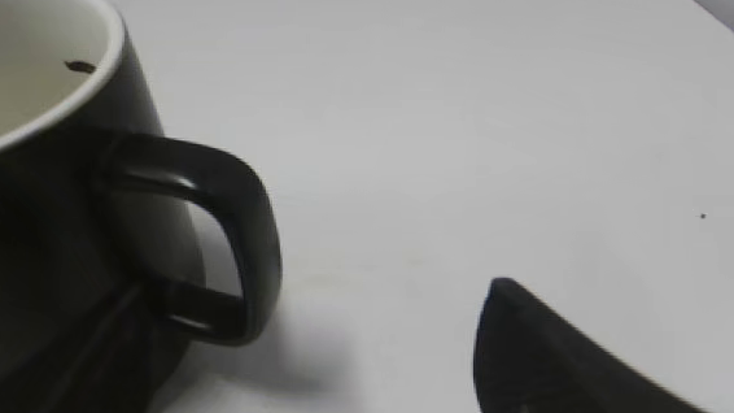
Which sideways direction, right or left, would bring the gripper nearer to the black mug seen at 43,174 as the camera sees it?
left

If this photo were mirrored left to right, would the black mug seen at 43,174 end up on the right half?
yes

